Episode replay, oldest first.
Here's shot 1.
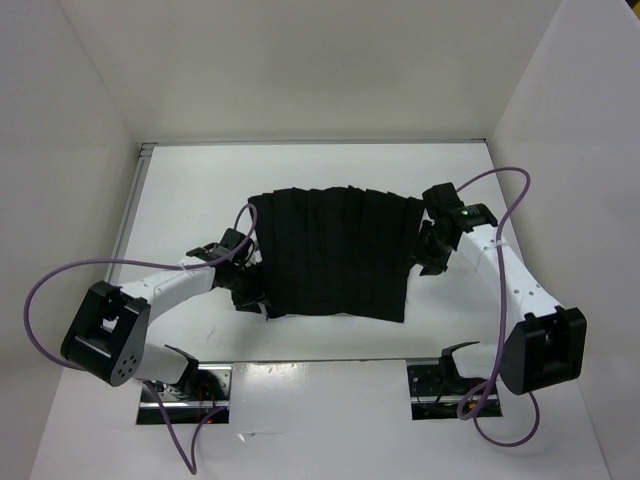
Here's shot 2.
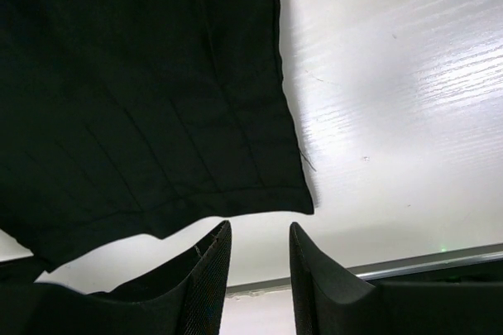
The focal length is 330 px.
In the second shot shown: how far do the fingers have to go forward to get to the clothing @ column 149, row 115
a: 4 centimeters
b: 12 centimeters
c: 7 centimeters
b: 12 centimeters
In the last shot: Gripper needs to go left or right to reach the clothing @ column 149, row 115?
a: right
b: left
b: left
